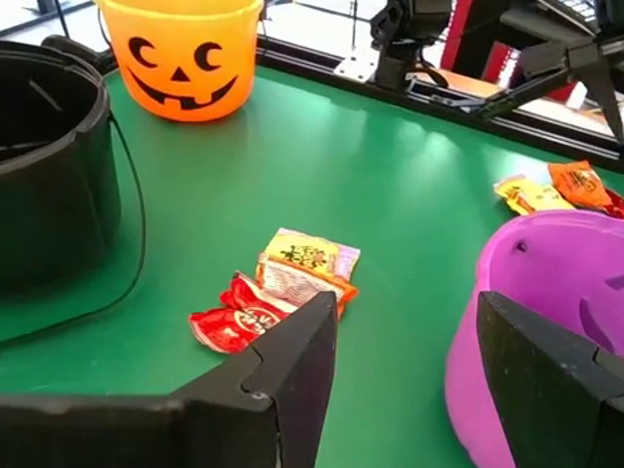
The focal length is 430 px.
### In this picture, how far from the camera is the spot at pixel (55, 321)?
Roughly 339 millimeters.

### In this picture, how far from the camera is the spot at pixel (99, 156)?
Roughly 317 millimeters.

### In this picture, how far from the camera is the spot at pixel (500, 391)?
Roughly 86 millimeters.

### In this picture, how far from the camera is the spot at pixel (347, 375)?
Roughly 323 millimeters.

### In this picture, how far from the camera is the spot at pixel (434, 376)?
Roughly 327 millimeters.

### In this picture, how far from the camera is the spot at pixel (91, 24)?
Roughly 2687 millimeters.

